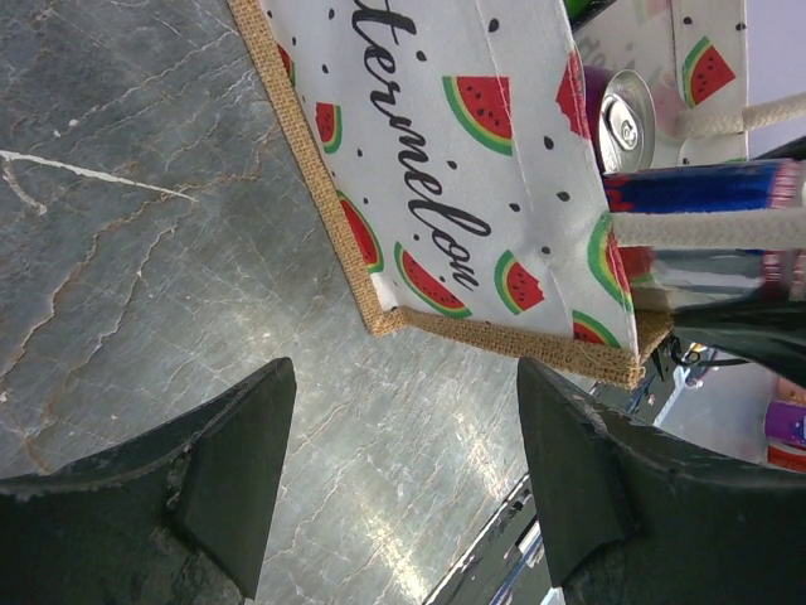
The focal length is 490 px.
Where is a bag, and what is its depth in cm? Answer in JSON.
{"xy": [443, 110], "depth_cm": 16.5}
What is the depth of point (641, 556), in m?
0.068
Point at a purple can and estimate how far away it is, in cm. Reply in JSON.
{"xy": [785, 422], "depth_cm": 77.8}
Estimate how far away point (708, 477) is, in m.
0.061
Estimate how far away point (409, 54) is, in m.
0.161
